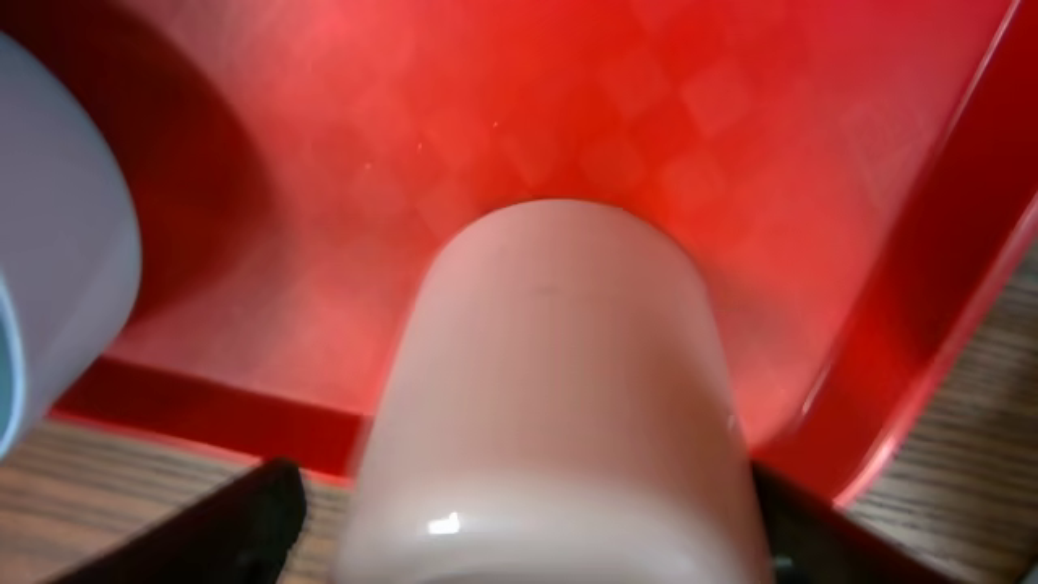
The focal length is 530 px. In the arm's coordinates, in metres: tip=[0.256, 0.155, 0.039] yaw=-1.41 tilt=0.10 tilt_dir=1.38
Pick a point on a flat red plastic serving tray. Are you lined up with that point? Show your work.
Flat red plastic serving tray: at (488, 128)
Going straight down, the gripper lands at: (531, 350)
Gap right in the image ≈ -0.010 m
Gap up in the image ≈ 0.056 m
Image right, in the arm's axes = (cos(yaw), sin(yaw)) = (cos(-1.41), sin(-1.41)) = (0.160, -0.987)
Image up, in the arm's axes = (-sin(yaw), cos(yaw)) = (0.987, 0.160)
Move = gap right × image right + gap up × image up = -0.010 × (0.160, -0.987) + 0.056 × (0.987, 0.160) = (0.054, 0.019) m
Target = tip + move = (0.256, 0.155) + (0.054, 0.019) = (0.310, 0.174) m
Distance to move = √(0.054² + 0.019²) = 0.057 m
Lined up (within 0.02 m)? 0.057 ≥ 0.02, so no
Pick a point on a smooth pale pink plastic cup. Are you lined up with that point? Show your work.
Smooth pale pink plastic cup: at (552, 390)
Going straight down, the gripper lands at: (531, 350)
Gap right in the image ≈ 0.006 m
Gap up in the image ≈ 0.027 m (measured parallel to the ground, though from here the point appears below the landing spot)
Image right, in the arm's axes = (cos(yaw), sin(yaw)) = (cos(-1.41), sin(-1.41)) = (0.160, -0.987)
Image up, in the arm's axes = (-sin(yaw), cos(yaw)) = (0.987, 0.160)
Move = gap right × image right + gap up × image up = 0.006 × (0.160, -0.987) + 0.027 × (0.987, 0.160) = (0.028, -0.002) m
Target = tip + move = (0.256, 0.155) + (0.028, -0.002) = (0.284, 0.153) m
Distance to move = √(0.028² + (-0.002)²) = 0.028 m
Lined up (within 0.02 m)? 0.028 ≥ 0.02, so no
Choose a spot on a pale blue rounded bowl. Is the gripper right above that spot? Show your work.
Pale blue rounded bowl: at (57, 260)
Going straight down, the gripper lands at: (531, 350)
Gap right in the image ≈ -0.099 m
Gap up in the image ≈ 0.032 m
Image right, in the arm's axes = (cos(yaw), sin(yaw)) = (cos(-1.41), sin(-1.41)) = (0.160, -0.987)
Image up, in the arm's axes = (-sin(yaw), cos(yaw)) = (0.987, 0.160)
Move = gap right × image right + gap up × image up = -0.099 × (0.160, -0.987) + 0.032 × (0.987, 0.160) = (0.016, 0.103) m
Target = tip + move = (0.256, 0.155) + (0.016, 0.103) = (0.272, 0.258) m
Distance to move = √(0.016² + 0.103²) = 0.104 m
Lined up (within 0.02 m)? 0.104 ≥ 0.02, so no
